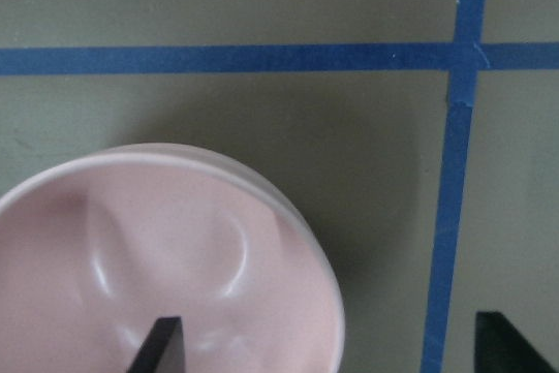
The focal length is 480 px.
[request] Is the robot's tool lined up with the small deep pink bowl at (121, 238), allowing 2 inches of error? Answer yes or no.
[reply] no
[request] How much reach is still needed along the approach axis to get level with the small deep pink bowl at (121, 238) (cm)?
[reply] Still 4.1 centimeters.
